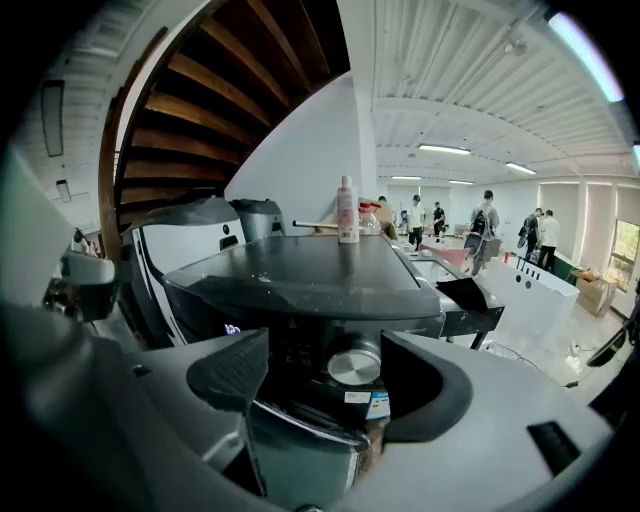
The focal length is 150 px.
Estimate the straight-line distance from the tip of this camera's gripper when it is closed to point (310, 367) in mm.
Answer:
119

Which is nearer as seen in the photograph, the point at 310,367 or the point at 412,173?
the point at 310,367

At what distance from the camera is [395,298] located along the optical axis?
0.581ft

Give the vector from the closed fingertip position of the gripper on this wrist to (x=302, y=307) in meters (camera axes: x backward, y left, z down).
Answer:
(-0.067, 0.019, 0.005)

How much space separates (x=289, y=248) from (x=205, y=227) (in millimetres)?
428

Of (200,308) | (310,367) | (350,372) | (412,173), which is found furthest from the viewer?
(412,173)

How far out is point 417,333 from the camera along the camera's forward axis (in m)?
0.14

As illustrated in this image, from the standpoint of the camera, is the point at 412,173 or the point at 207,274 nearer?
the point at 207,274

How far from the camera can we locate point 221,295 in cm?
20.3

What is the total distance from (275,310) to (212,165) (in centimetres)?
199.9

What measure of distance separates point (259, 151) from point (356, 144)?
1.07 metres

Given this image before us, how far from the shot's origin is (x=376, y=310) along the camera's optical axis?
6.25 inches

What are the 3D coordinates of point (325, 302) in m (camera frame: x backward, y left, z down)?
(-0.182, -0.001, 0.054)

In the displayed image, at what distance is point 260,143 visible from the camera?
1386 millimetres

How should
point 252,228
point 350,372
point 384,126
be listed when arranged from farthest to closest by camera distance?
point 384,126, point 252,228, point 350,372

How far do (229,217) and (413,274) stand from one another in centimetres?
85.6

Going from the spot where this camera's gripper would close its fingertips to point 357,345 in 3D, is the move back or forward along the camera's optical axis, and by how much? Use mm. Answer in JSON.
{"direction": "forward", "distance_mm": 45}

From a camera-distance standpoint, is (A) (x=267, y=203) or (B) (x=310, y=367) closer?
(B) (x=310, y=367)

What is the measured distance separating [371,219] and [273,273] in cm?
75.3

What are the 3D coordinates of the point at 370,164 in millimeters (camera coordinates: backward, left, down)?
(-1704, -590, -1209)

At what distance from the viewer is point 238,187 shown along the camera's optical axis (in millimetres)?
1616

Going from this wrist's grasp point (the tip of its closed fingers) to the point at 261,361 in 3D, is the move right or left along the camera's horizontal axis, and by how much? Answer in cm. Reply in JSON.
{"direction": "left", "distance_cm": 3.1}

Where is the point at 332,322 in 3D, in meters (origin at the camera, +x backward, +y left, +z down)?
(-0.158, -0.009, 0.070)

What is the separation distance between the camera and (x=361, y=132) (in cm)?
130.7

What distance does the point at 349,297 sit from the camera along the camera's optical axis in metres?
0.19

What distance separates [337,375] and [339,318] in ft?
0.24

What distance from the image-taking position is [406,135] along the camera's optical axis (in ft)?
8.05
